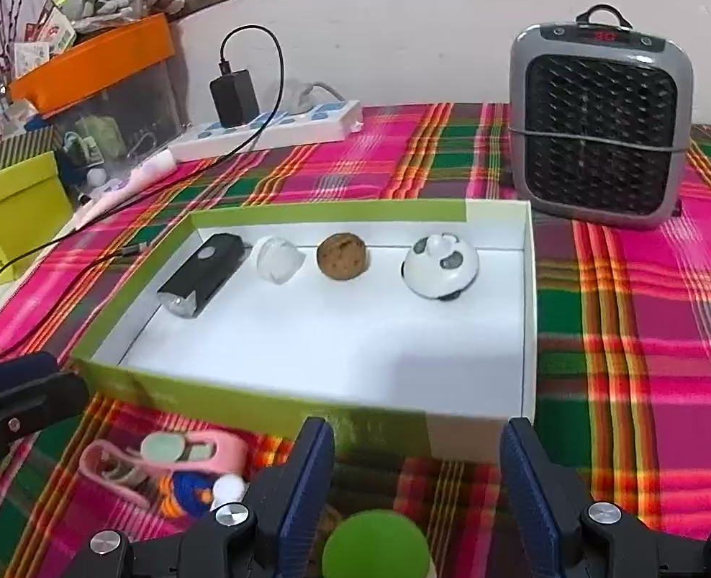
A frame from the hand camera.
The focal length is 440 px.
[request] Need depth of the plaid tabletop at (704, 410) from the camera. In inches, please. Answer in a sentence.
[reply] It's 5.8 inches away.
[request] Estimate the camera's range to the green cap at (376, 562). In inches, please. Tell me briefly.
[reply] 4.6 inches.
[request] what depth is the box at (343, 353) at
In inches, please. Tell me briefly.
[reply] 8.8 inches.
[request] What's the depth of the spot at pixel (134, 507) in this frame? In inches, please. Tell me briefly.
[reply] Looks like 6.9 inches.
[request] Give me the range from the camera to the spot at pixel (655, 260). In inches, please. Answer in a sentence.
[reply] The depth is 9.0 inches.
[request] Identify the one closer to the camera: the spot at pixel (294, 403) or the spot at pixel (251, 281). Tell me briefly.
[reply] The spot at pixel (294, 403), it seems.
